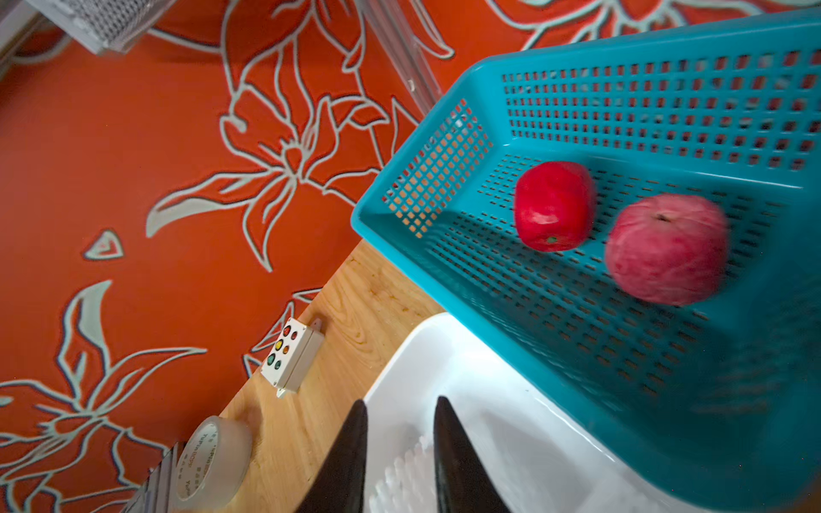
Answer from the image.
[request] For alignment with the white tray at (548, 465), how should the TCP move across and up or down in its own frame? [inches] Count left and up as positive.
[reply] -4.2, -5.5
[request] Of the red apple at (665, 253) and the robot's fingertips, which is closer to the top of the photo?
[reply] the red apple at (665, 253)
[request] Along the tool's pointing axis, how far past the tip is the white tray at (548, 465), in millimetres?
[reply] 62
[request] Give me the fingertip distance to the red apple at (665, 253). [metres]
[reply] 0.196
